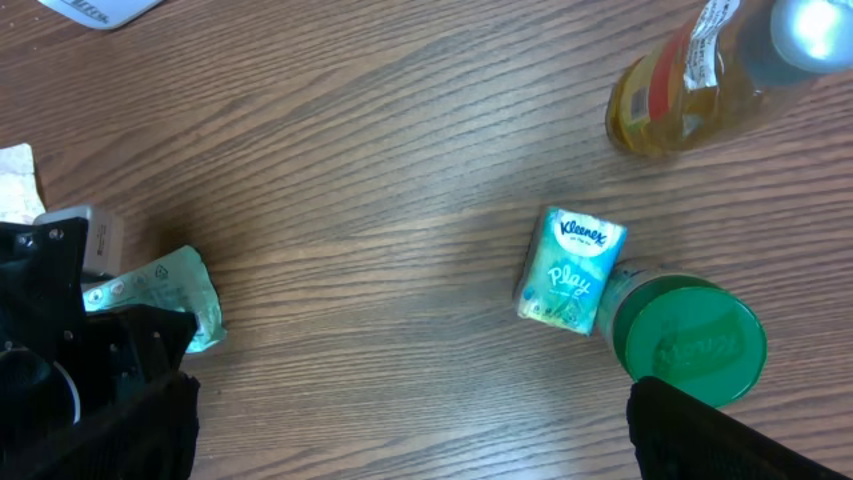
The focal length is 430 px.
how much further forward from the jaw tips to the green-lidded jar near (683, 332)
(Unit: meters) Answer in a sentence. The fingertips would draw level with the green-lidded jar near (683, 332) after a forward move of 0.105 meters.
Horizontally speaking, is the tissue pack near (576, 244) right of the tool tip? Yes.
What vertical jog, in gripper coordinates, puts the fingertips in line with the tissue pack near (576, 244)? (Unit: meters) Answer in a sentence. The TCP, moving up or down in the gripper's own frame to center on the tissue pack near (576, 244), needs to go 0.043 meters down.
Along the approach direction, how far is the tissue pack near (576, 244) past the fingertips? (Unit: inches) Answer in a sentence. The approach-axis offset between the TCP and the tissue pack near (576, 244) is 6.7 inches.
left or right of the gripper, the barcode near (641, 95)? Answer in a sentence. To grasp the barcode near (641, 95), the jaws have to slide right.
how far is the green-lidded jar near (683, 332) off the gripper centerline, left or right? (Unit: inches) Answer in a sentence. I need to move sideways to line up with the green-lidded jar near (683, 332), and the move is 5.1 inches to the right.
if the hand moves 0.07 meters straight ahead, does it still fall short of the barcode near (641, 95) Yes.
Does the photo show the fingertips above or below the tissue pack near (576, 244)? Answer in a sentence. In the photo, the fingertips are below the tissue pack near (576, 244).
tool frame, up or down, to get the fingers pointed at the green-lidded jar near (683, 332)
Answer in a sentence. For pointing at the green-lidded jar near (683, 332), the required vertical shift in the gripper's frame is down.
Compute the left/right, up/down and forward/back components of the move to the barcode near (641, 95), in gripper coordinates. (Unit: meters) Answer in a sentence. The hand-frame displacement from the fingertips to the barcode near (641, 95) is 0.111 meters to the right, 0.047 meters up and 0.159 meters forward.
